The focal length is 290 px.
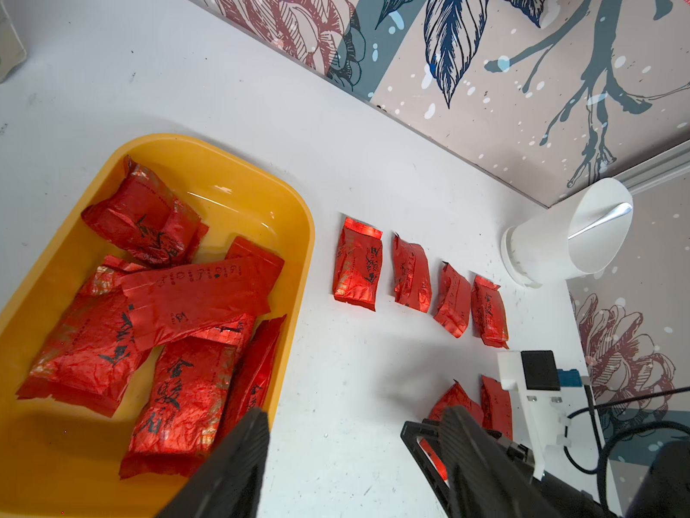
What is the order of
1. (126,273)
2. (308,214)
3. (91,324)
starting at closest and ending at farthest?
(91,324) < (126,273) < (308,214)

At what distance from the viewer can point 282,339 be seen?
242 mm

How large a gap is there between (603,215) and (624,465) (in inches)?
17.90

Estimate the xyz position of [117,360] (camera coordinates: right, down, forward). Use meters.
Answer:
(-0.159, 0.066, 0.212)

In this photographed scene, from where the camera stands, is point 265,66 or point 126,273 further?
point 265,66

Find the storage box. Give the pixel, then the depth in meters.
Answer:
(302, 215), 0.290 meters

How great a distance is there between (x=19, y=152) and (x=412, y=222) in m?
0.422

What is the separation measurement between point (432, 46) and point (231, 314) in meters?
0.475

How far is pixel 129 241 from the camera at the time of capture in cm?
22.4

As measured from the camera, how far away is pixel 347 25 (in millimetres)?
432

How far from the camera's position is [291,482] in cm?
26.5

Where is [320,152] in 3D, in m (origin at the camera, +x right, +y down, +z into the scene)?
(-0.034, -0.140, 0.403)

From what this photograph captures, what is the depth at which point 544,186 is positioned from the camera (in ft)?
2.275

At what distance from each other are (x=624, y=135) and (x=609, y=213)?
0.252m

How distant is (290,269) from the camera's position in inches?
11.43

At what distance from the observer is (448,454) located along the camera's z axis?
0.096 m

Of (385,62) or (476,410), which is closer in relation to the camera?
(476,410)

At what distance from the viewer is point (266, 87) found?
394mm
